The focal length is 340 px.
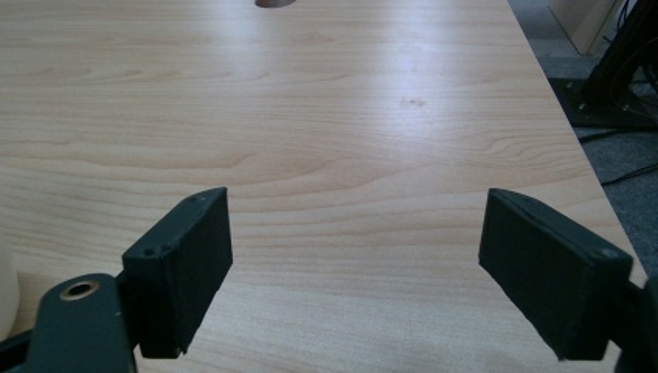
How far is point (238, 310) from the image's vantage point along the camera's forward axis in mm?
150

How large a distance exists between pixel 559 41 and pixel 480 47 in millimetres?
1791

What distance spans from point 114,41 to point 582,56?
74.38 inches

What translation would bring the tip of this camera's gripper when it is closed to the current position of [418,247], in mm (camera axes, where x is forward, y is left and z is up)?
(52, -35, -24)

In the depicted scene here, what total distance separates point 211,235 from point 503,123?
0.681 ft

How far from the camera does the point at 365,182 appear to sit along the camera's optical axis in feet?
0.64

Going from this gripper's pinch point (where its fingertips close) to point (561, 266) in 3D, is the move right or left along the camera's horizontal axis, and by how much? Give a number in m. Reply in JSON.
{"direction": "right", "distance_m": 0.037}

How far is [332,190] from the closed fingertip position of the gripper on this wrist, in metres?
0.08

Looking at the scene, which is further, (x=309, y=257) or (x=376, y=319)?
(x=309, y=257)

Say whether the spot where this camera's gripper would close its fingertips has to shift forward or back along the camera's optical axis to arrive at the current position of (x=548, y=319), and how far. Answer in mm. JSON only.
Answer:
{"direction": "back", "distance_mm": 43}

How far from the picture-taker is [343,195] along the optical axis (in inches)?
7.46

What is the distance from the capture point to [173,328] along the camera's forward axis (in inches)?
2.53

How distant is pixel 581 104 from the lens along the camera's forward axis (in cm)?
133.4

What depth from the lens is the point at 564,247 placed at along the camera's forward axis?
65 millimetres

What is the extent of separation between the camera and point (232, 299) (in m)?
0.15

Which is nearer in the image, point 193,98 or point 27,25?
point 193,98

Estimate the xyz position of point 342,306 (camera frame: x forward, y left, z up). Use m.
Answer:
(0.148, -0.006, -0.053)

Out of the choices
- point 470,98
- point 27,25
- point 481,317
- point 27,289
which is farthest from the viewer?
point 27,25

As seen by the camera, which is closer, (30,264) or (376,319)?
(376,319)

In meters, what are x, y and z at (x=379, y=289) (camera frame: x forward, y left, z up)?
(0.152, -0.023, -0.047)

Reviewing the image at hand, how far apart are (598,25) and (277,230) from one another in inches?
75.63

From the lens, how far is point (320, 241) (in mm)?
171

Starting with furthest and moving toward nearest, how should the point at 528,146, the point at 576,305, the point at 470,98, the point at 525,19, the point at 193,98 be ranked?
the point at 525,19, the point at 193,98, the point at 470,98, the point at 528,146, the point at 576,305

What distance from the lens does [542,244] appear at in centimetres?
7.0

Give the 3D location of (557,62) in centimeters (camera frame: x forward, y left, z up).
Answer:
(152.4, -104.6, 56.0)

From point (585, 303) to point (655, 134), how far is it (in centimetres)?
169.6

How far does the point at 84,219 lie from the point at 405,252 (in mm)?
178
